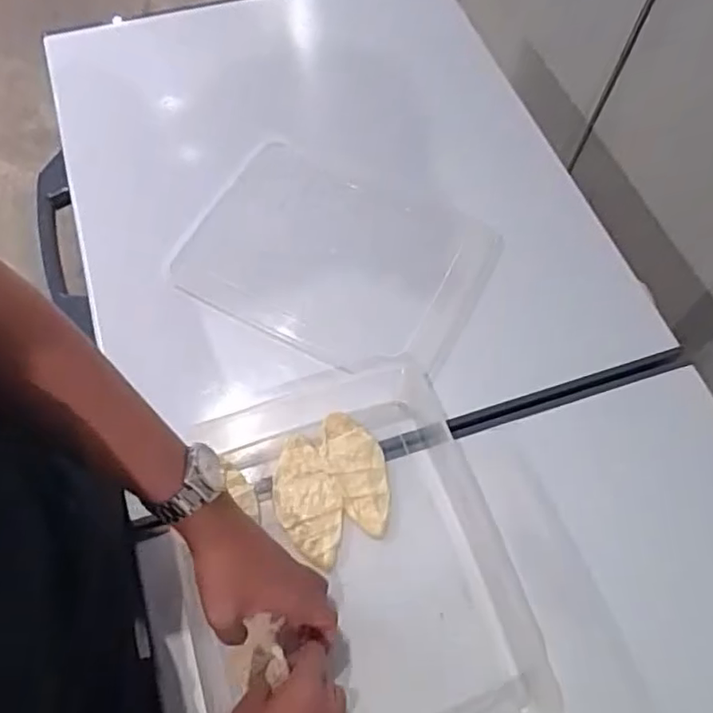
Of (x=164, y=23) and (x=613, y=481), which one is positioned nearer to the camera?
(x=613, y=481)

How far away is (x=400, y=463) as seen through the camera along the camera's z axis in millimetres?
670

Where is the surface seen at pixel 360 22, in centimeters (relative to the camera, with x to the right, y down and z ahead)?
(0.8, -58.7, 108.6)

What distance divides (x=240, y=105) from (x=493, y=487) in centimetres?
82.2

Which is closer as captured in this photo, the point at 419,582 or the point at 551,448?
the point at 419,582

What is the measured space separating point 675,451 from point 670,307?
0.59 m

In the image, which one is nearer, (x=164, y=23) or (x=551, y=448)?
(x=551, y=448)

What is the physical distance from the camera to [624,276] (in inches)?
35.33

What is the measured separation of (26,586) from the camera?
1.082 feet

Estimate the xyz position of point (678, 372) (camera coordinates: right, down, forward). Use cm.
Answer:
(38.2, 1.8, 73.2)

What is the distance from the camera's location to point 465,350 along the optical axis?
0.96m

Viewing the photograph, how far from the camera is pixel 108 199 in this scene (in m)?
1.18

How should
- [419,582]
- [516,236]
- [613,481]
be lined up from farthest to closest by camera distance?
[516,236], [613,481], [419,582]

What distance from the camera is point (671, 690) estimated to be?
610 mm

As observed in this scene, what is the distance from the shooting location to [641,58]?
3.471 ft

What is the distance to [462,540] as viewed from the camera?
0.63 meters

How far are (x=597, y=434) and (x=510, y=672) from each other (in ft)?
0.88

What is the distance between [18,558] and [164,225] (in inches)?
39.86

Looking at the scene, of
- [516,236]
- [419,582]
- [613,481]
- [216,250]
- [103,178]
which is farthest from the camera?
[103,178]

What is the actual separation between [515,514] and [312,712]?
1.008ft

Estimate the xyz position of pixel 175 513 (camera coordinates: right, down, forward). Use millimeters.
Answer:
(-142, 123, 483)

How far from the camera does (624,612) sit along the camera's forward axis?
2.109ft

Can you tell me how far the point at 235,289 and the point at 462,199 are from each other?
493mm
